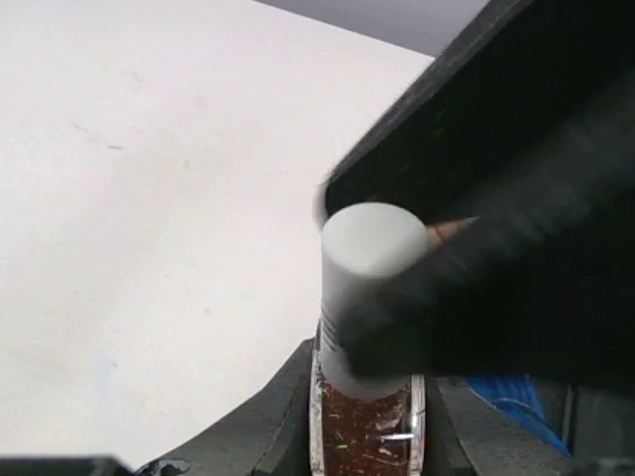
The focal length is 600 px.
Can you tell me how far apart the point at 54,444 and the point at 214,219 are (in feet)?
0.717

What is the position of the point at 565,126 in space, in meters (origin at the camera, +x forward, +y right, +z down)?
(0.090, 0.038, -0.017)

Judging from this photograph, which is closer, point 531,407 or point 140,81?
point 531,407

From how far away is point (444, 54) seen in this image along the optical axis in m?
0.094

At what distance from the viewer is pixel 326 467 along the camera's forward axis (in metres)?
0.109

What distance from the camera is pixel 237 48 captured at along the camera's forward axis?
0.693 m

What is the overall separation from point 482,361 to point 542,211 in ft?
0.073

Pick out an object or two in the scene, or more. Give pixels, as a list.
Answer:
- small dark-red glass bottle (366,426)

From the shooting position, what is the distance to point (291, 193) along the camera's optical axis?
1.844 ft

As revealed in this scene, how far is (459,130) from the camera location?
93 mm

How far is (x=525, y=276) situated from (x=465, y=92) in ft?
0.117

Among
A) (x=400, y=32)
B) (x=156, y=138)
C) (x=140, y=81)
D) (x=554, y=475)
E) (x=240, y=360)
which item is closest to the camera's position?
(x=554, y=475)

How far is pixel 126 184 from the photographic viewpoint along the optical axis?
551 mm

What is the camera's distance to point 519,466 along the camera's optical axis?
0.073m

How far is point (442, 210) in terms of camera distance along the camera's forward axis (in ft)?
0.343

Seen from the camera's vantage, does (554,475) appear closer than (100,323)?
Yes

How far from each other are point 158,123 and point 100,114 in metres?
0.055

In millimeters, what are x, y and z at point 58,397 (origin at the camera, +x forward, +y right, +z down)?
(422, -177, 110)
